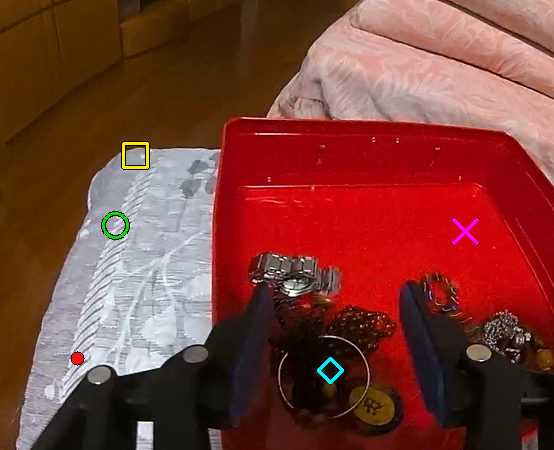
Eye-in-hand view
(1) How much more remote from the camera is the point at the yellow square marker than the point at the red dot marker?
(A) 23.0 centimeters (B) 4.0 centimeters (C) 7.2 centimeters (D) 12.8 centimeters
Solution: (D) 12.8 centimeters
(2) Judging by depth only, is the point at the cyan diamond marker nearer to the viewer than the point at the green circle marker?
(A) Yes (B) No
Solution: (A) Yes
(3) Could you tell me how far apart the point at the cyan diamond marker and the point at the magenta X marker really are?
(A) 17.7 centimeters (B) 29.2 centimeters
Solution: (A) 17.7 centimeters
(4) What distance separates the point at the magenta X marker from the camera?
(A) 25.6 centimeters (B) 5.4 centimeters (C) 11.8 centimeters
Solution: (A) 25.6 centimeters
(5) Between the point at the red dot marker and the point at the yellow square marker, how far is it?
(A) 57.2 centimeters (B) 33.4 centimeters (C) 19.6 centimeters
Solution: (C) 19.6 centimeters
